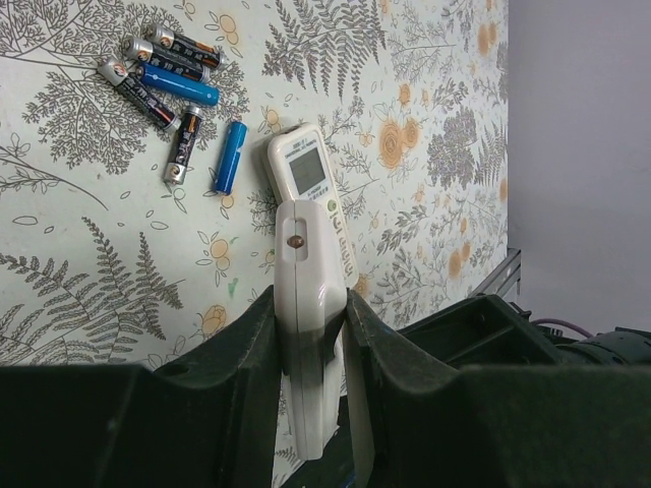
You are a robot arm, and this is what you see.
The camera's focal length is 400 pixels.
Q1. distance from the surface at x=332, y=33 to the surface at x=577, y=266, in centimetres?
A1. 62.7 cm

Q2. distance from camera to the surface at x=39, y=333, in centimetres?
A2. 17.4 cm

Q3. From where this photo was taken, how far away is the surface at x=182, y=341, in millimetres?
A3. 229 mm

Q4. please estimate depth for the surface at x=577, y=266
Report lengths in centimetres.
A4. 69.6 cm

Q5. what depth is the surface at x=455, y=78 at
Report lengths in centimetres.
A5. 47.6 cm

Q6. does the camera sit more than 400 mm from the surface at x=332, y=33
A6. nope

